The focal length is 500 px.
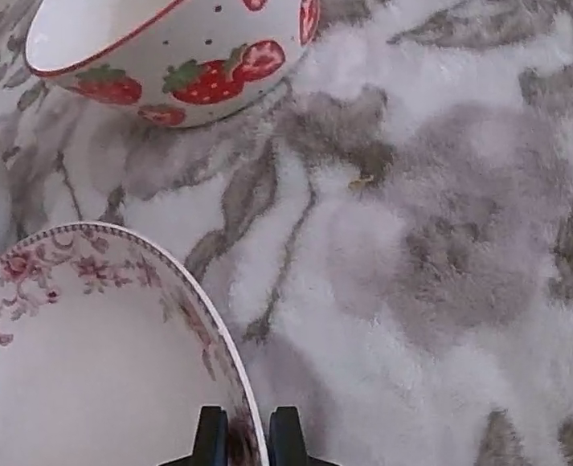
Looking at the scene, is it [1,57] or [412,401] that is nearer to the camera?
[412,401]

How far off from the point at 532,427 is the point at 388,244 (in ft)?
0.20

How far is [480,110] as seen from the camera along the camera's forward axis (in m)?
0.14

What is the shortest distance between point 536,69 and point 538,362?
0.285ft

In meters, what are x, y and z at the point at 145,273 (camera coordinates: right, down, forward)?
(-0.043, 0.012, 0.147)

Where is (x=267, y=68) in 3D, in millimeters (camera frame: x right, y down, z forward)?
(-6, -56, 161)

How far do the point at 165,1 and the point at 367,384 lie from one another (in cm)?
18.6

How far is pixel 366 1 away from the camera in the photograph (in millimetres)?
173

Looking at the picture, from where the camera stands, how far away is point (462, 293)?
0.385ft

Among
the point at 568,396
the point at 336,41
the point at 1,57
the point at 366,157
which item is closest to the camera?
the point at 568,396

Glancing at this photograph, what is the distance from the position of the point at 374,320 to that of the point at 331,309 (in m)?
0.01

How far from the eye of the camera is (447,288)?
120 millimetres

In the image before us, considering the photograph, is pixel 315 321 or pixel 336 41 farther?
pixel 336 41

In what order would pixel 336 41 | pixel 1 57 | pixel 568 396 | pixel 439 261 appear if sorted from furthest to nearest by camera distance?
pixel 1 57, pixel 336 41, pixel 439 261, pixel 568 396

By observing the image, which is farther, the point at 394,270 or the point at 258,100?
the point at 258,100

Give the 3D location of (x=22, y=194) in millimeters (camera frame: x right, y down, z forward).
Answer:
(-135, -23, 229)

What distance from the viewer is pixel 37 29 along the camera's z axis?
168 millimetres

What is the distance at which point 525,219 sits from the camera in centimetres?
11.7

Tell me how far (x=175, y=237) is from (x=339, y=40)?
0.09 meters

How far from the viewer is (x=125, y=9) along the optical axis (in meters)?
0.20

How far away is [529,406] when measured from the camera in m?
0.10

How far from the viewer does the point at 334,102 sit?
15.9 centimetres
